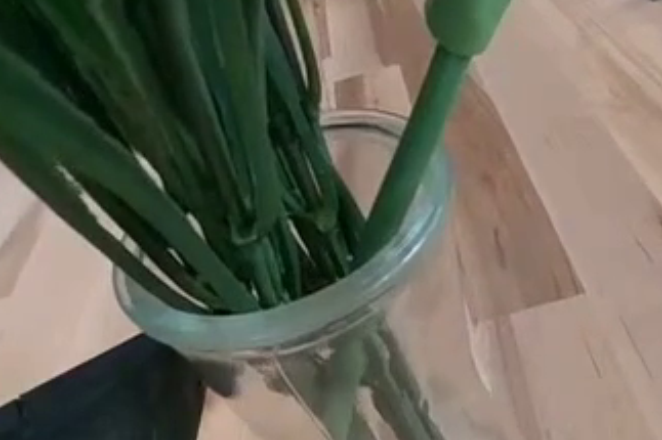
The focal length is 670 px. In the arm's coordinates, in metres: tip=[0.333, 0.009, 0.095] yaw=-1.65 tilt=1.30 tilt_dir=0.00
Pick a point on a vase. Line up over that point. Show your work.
Vase: pixel (345, 369)
Spot straight below the gripper: (456, 336)
Gap right in the picture ≈ -0.016 m
Gap up in the picture ≈ -0.008 m
Picture right, in the arm's axes = (cos(yaw), sin(yaw)) = (cos(-1.65), sin(-1.65)) = (-0.079, -0.997)
Picture up, in the arm's axes = (-sin(yaw), cos(yaw)) = (0.997, -0.079)
Move = gap right × picture right + gap up × picture up = -0.016 × (-0.079, -0.997) + (-0.008) × (0.997, -0.079) = (-0.007, 0.017) m
Goal = tip + move = (0.333, 0.009) + (-0.007, 0.017) = (0.326, 0.026) m
Length of the move = √((-0.007)² + 0.017²) = 0.018 m
Lined up to begin with (within 0.02 m)? 0.018 < 0.02, so yes
